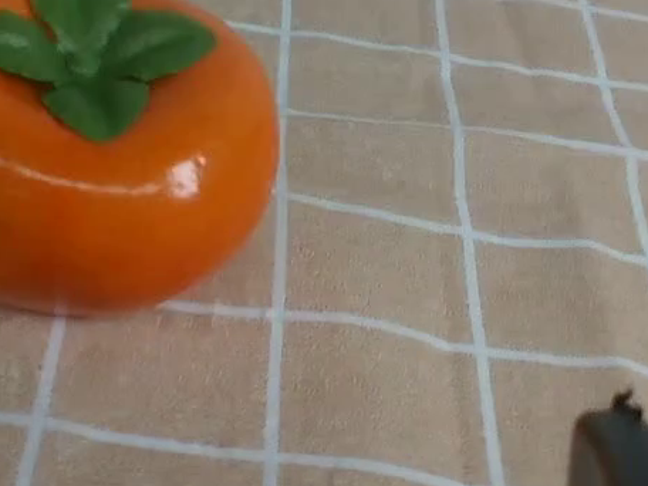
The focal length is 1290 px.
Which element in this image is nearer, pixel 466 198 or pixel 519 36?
pixel 466 198

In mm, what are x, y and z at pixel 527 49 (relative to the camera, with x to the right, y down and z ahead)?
(63, -60, 404)

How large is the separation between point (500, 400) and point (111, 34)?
0.389 feet

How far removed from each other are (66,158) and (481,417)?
0.110 metres

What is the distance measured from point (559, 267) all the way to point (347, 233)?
5.4cm

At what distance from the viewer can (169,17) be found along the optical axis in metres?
0.273

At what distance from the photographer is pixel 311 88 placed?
14.49 inches

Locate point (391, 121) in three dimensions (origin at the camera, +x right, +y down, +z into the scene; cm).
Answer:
(1.9, -3.4, 36.1)

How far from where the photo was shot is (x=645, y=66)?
0.408 metres

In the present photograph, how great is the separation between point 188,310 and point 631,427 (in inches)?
7.63

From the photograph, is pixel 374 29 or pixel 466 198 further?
pixel 374 29

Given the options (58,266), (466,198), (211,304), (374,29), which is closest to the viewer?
(58,266)

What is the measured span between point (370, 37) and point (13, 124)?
0.168 meters

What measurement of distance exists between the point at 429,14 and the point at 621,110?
66 mm

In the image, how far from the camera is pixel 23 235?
24.9 centimetres

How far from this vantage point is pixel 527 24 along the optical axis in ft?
1.358

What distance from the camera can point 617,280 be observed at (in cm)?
33.3

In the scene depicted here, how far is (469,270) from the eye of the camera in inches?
12.78

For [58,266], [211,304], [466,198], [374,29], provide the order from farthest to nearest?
[374,29] → [466,198] → [211,304] → [58,266]

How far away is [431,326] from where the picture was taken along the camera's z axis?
30.7 centimetres

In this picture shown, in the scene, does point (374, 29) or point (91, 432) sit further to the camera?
point (374, 29)

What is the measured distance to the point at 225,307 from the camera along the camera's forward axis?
29.8 cm

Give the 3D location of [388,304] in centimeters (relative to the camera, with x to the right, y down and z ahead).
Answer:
(1.5, 1.5, 31.0)
